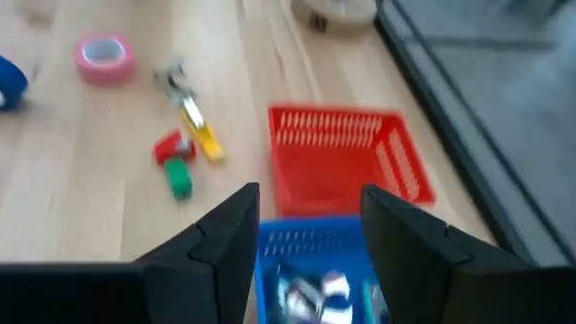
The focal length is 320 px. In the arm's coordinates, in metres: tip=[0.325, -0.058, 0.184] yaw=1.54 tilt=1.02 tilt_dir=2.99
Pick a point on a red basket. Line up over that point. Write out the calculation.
Red basket: pixel (342, 149)
Where the gripper would land: (254, 292)
Offset right in the image: about 0.104 m
Offset up in the image: about 0.175 m
Image right, in the arm's axes = (cos(yaw), sin(yaw)) = (cos(1.54), sin(1.54)) = (0.031, 1.000)
Image up, in the arm's axes = (-sin(yaw), cos(yaw)) = (-1.000, 0.031)
Move = offset right * image right + offset up * image up = 0.104 * (0.031, 1.000) + 0.175 * (-1.000, 0.031) = (-0.172, 0.109) m
Goal = tip + move = (0.325, -0.058) + (-0.172, 0.109) = (0.153, 0.051) m
Distance to move = sqrt((-0.172)^2 + 0.109^2) = 0.204 m
Lined up to begin with (within 0.02 m)? 0.204 >= 0.02, so no
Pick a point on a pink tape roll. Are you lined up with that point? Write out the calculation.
Pink tape roll: pixel (105, 58)
Where the gripper would land: (254, 292)
Offset right in the image: about -0.185 m
Offset up in the image: about 0.253 m
Image right, in the arm's axes = (cos(yaw), sin(yaw)) = (cos(1.54), sin(1.54)) = (0.031, 1.000)
Image up, in the arm's axes = (-sin(yaw), cos(yaw)) = (-1.000, 0.031)
Move = offset right * image right + offset up * image up = -0.185 * (0.031, 1.000) + 0.253 * (-1.000, 0.031) = (-0.259, -0.177) m
Goal = tip + move = (0.325, -0.058) + (-0.259, -0.177) = (0.066, -0.235) m
Distance to move = sqrt((-0.259)^2 + (-0.177)^2) = 0.314 m
Lined up (within 0.02 m)? 0.314 >= 0.02, so no
